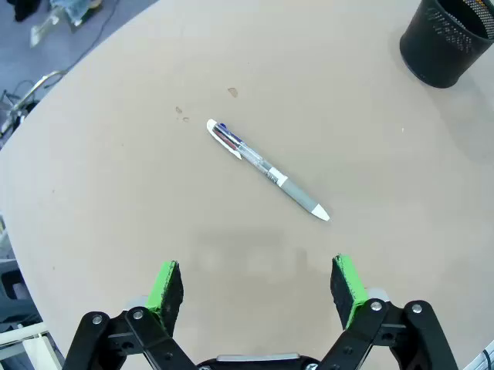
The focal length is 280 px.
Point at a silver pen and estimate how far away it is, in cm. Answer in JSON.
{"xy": [218, 130], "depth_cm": 25.6}
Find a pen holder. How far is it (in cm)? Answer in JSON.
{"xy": [450, 32], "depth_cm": 15.7}
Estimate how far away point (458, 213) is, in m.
0.219
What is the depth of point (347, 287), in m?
0.115
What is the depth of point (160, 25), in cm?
28.7
